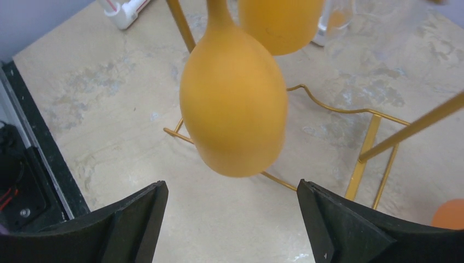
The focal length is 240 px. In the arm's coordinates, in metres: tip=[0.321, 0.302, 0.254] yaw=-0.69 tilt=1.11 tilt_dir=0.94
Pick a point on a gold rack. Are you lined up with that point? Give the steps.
Gold rack: at (437, 114)
Spot straight below the gripper: (253, 194)
Error right in the picture ≈ 0.155 m
Error up in the picture ≈ 0.050 m
Picture right, in the arm's axes = (cos(yaw), sin(yaw)) = (cos(-0.69), sin(-0.69)) = (0.771, -0.637)
Picture up, in the arm's axes = (-sin(yaw), cos(yaw)) = (0.637, 0.771)
Move = error right × picture right + error up × picture up = 0.155 × (0.771, -0.637) + 0.050 × (0.637, 0.771) = (0.151, -0.060) m
Target = tip + move = (0.321, 0.302) + (0.151, -0.060) = (0.472, 0.242) m
Distance to move = √(0.151² + (-0.060)²) = 0.162 m
Lined up (within 0.02 m)? 0.162 ≥ 0.02, so no
